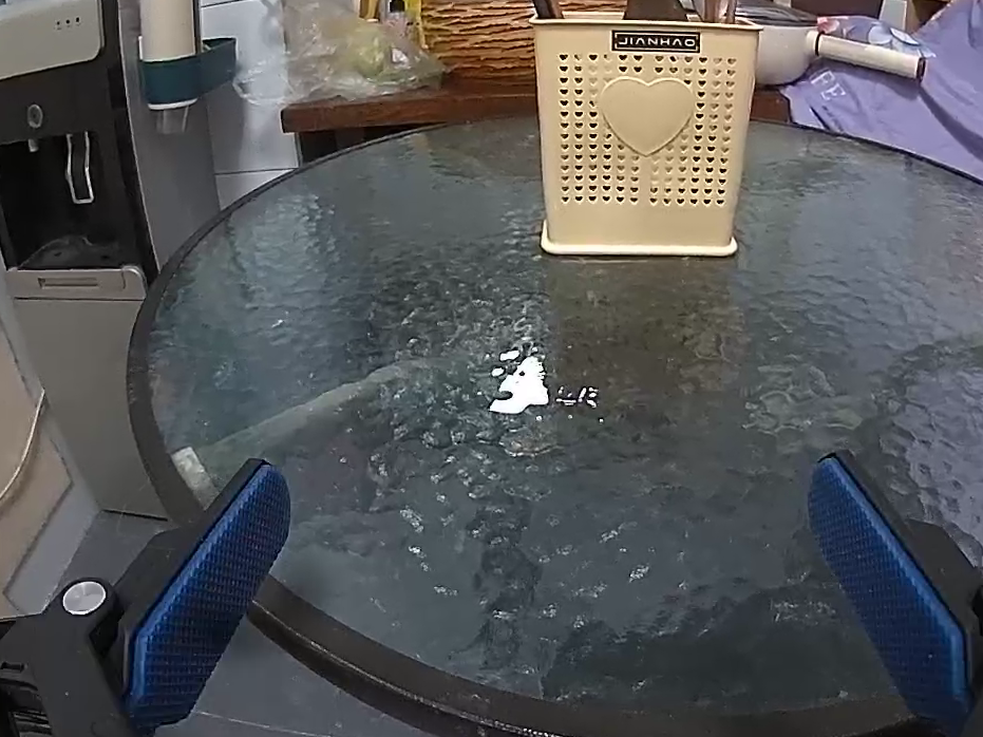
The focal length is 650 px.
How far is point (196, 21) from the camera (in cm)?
74.7
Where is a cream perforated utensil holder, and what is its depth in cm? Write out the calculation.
Position in the image: (643, 104)
Opposite edges: (541, 135), (745, 135)
Size in the image = 745 − 541 = 204 px
Real size ≈ 13.0 cm
Distance from the camera = focal length × real size ÷ size in the image = 650 × 13.0 ÷ 204 = 41.4 cm
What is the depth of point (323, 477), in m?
0.252
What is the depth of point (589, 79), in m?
0.380
